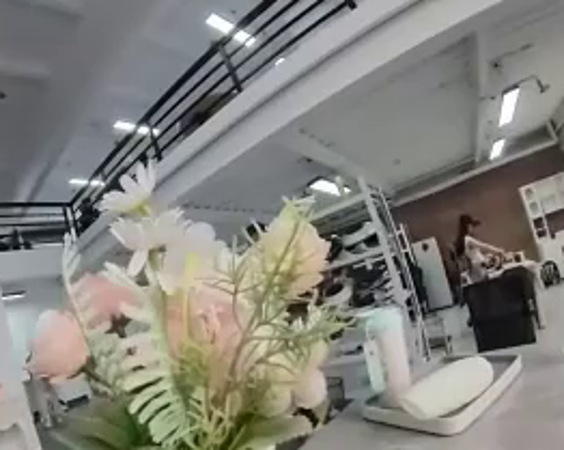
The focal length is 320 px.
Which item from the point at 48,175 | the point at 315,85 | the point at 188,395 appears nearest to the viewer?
the point at 188,395

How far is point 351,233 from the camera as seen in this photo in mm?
2989

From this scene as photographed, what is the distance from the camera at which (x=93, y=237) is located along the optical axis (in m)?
4.404

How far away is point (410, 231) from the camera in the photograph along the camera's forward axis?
7487mm

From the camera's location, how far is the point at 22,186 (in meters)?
6.629

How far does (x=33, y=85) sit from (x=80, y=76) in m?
1.205

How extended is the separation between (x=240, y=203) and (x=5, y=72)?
16.131 feet

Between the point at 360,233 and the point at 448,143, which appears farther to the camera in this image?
the point at 448,143

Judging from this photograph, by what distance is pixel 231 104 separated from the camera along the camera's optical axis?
3137mm

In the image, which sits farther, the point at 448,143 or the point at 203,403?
the point at 448,143

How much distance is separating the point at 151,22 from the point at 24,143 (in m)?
4.419

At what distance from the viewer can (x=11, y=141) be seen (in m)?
5.685

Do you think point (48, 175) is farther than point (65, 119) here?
Yes

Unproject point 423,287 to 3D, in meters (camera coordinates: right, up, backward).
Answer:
(3.018, -1.214, -7.059)

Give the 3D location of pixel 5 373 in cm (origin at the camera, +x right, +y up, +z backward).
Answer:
(-271.3, -143.9, -224.3)

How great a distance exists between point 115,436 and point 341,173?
5.299 m

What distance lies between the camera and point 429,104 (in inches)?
163.04

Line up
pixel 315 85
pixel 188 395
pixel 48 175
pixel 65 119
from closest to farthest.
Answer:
pixel 188 395 < pixel 315 85 < pixel 65 119 < pixel 48 175

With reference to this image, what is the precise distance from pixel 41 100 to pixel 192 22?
3.362m

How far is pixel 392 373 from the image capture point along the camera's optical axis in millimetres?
614

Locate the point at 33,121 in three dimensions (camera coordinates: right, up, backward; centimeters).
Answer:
(-506.6, 252.4, -568.9)

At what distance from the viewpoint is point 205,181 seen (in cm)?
357.1

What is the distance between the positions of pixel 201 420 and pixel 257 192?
16.135ft
